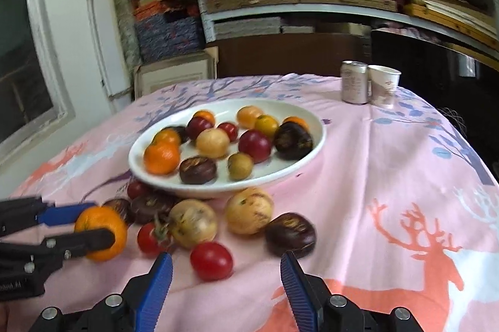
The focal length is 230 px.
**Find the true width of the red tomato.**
Just about 1.2 inches.

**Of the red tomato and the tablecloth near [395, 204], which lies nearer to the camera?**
Looks like the red tomato.

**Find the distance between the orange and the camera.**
The orange sits about 6.4 inches away.

